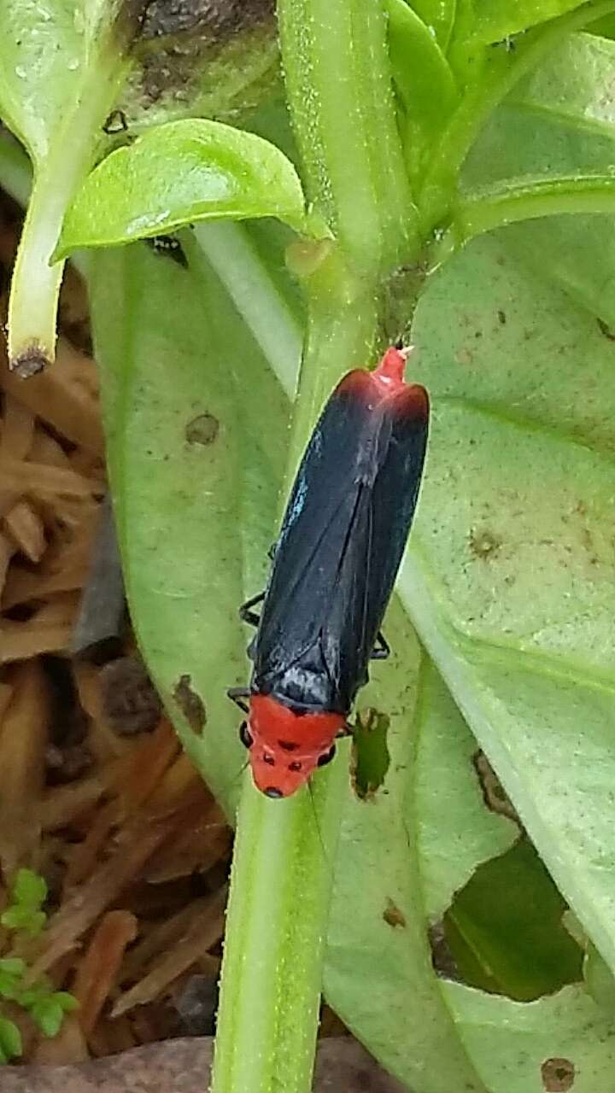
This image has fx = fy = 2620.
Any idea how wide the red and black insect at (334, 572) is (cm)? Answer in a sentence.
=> The width of the red and black insect at (334, 572) is 0.4 cm.
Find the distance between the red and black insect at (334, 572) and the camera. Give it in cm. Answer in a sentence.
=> The z-distance from the camera to the red and black insect at (334, 572) is 8.3 cm.
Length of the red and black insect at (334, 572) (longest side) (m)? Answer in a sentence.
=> Taking its longest dimension, the red and black insect at (334, 572) measures about 0.015 m.
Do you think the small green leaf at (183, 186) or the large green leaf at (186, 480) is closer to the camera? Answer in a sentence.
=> Comparing the small green leaf at (183, 186) and the large green leaf at (186, 480), the smaller distance from the camera belongs to the small green leaf.
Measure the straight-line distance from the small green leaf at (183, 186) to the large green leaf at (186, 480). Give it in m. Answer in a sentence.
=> A string stretched from the small green leaf at (183, 186) to the large green leaf at (186, 480) would measure 0.025 m.
